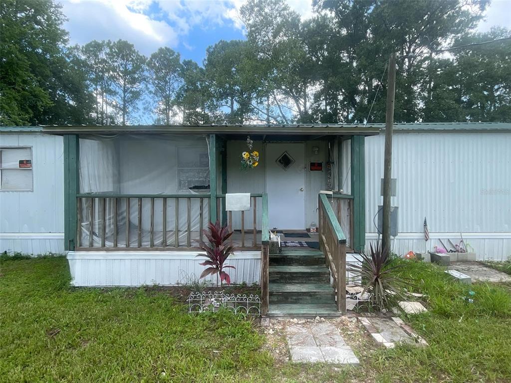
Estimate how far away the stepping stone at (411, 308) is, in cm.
352.0
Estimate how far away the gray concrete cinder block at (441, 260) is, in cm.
534.4
